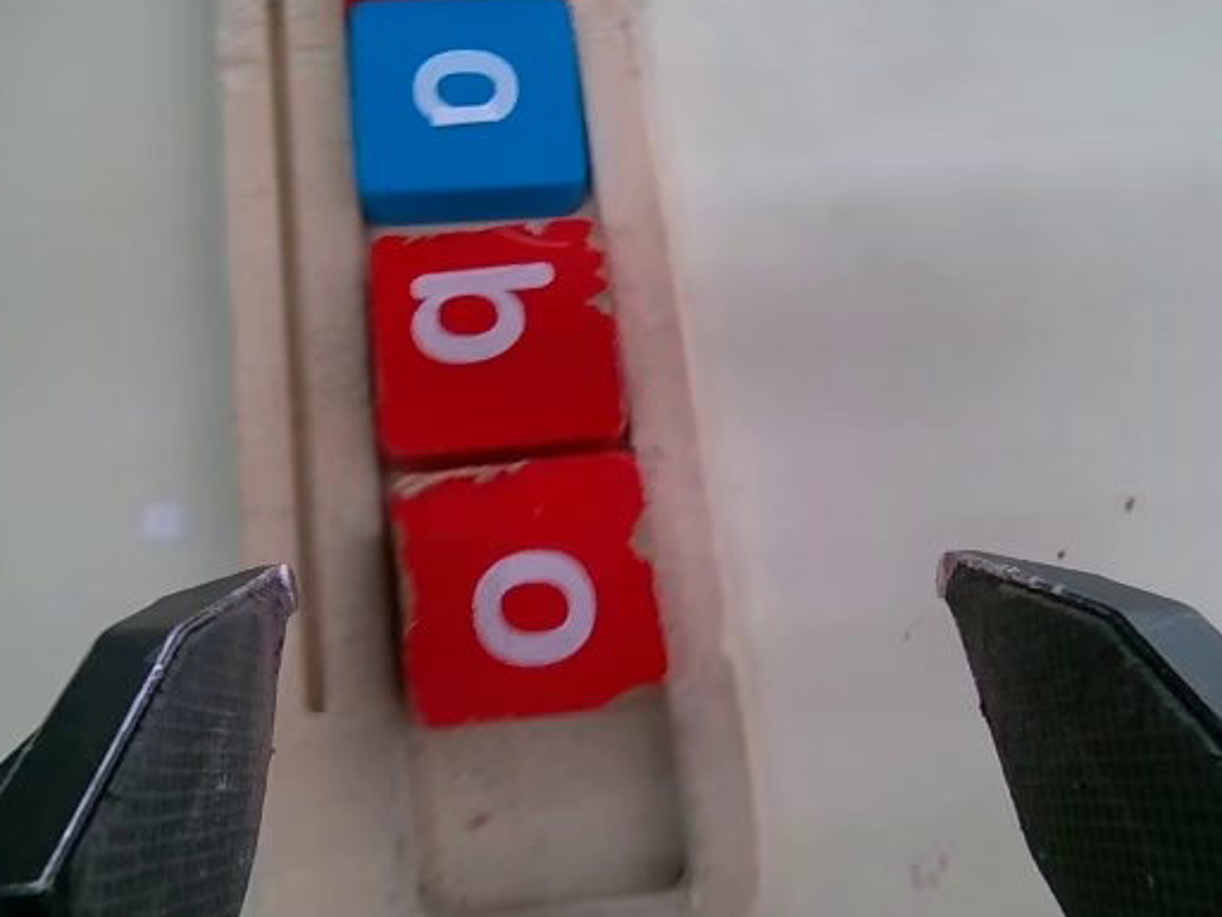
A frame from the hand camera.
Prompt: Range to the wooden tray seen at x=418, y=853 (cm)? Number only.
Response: 10.9

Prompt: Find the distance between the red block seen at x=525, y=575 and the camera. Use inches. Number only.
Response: 4.2

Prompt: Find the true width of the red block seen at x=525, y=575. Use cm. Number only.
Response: 2.9

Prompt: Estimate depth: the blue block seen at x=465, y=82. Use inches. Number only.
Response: 4.9

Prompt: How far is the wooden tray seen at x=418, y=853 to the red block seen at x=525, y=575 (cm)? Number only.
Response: 3.5

